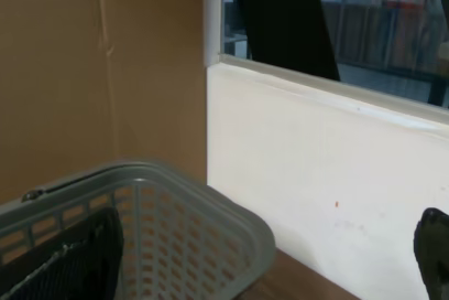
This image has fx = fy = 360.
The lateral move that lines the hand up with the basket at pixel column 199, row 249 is 90 millimetres left.
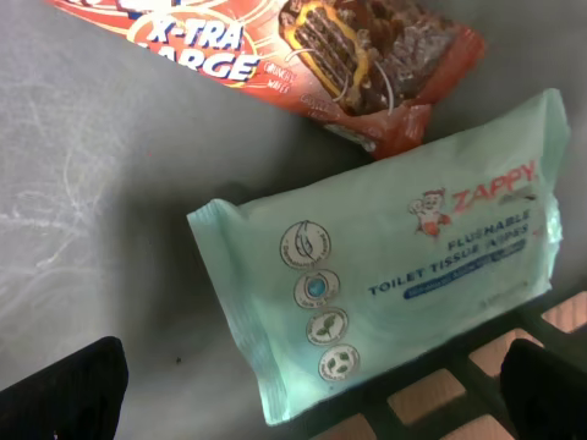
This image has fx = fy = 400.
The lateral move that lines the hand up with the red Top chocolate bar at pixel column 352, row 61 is 13 millimetres right.
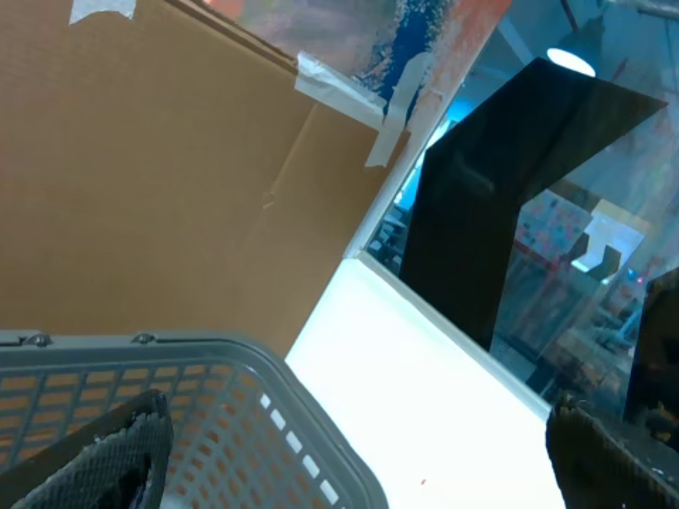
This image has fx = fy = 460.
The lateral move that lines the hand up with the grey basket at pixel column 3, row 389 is 311 millimetres left.
